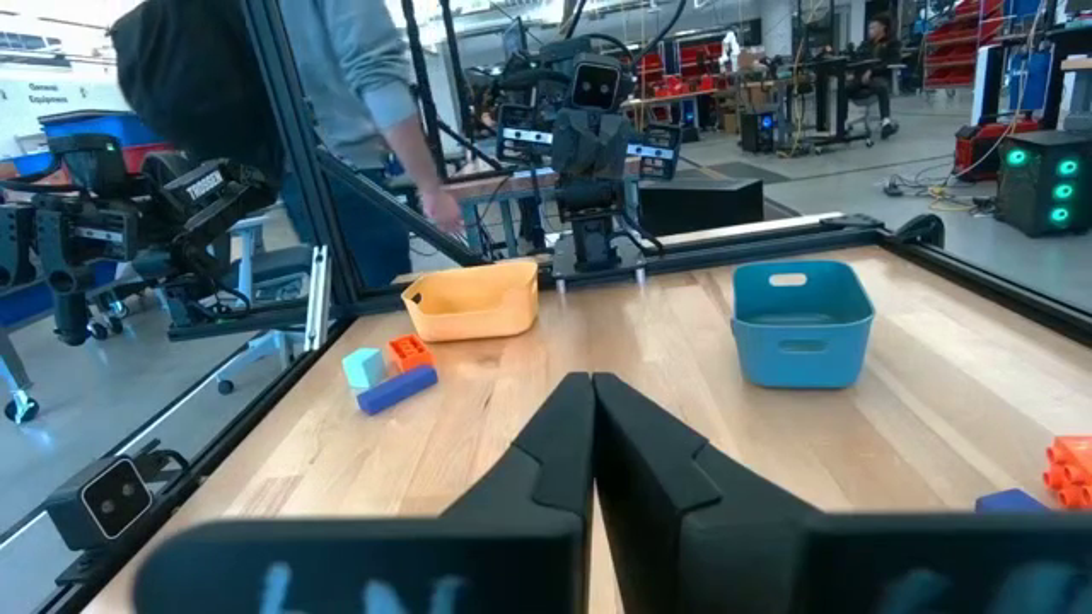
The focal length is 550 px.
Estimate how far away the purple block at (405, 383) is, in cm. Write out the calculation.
Physical span ≈ 7.6 cm
Edges: (360, 407), (433, 370)
Span in pixels = sqrt((433 - 360)^2 + (407 - 370)^2) = 82 px
Distance from the camera = focal length * physical span / span in pixels = 550 * 7.6 / 82 = 51.0 cm
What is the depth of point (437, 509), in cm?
37.1
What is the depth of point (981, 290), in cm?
53.0
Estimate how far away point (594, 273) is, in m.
0.734
